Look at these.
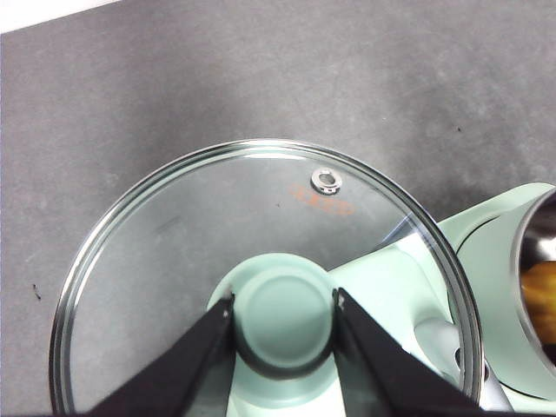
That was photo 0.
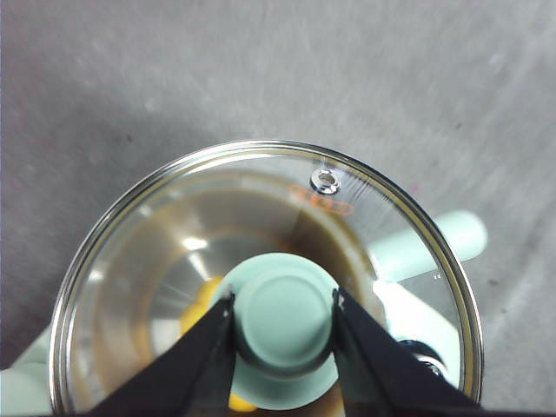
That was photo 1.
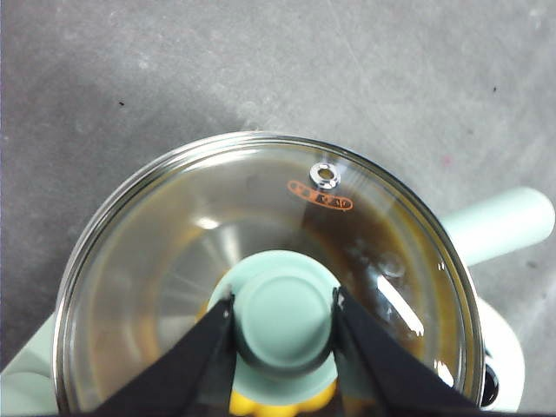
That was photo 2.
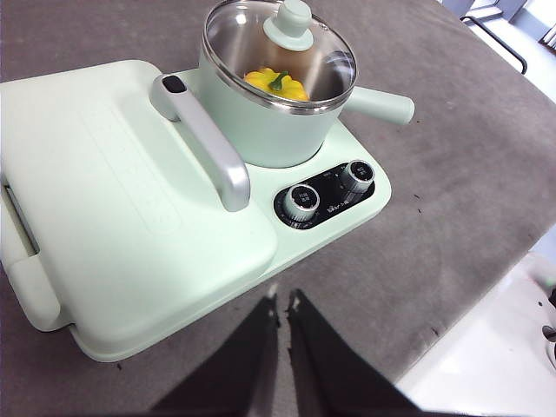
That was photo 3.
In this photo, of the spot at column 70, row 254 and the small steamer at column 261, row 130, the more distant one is the small steamer at column 261, row 130.
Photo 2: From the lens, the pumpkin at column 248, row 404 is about 12 centimetres away.
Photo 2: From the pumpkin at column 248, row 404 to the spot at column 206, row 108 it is 25 centimetres.
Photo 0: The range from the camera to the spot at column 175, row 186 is 16 centimetres.
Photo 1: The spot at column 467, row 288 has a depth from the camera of 16 centimetres.
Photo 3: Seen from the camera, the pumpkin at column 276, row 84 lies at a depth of 40 centimetres.
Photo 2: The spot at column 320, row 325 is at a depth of 11 centimetres.
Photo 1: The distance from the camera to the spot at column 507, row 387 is 33 centimetres.
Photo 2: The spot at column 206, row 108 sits 32 centimetres from the camera.
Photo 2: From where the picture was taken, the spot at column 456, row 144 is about 34 centimetres away.
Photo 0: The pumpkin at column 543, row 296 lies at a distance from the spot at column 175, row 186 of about 28 centimetres.
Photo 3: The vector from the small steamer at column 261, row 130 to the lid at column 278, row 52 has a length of 8 centimetres.
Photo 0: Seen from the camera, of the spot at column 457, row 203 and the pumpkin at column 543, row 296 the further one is the spot at column 457, row 203.
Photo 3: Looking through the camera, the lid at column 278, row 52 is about 37 centimetres away.
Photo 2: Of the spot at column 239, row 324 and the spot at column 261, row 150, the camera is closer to the spot at column 239, row 324.
